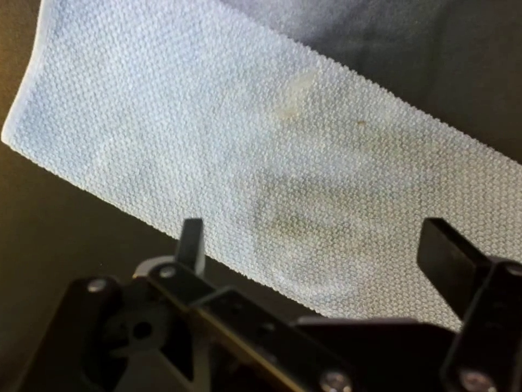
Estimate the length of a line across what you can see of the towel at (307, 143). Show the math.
Physical span ~ 17.5 cm
Endpoints: (241, 272), (347, 69)
Apparent span = sqrt((347 - 241)**2 + (272 - 69)**2) = 229 px
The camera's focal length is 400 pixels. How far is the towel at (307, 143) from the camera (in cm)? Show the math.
Depth = focal length * physical span / apparent span = 400 * 17.5 / 229 = 30.6 cm
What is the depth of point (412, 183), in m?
0.279
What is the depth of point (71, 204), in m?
0.346
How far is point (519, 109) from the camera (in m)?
0.266
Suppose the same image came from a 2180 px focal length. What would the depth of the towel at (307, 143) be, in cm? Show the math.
Depth = focal length * physical span / apparent span = 2180 * 17.5 / 229 = 166.6 cm
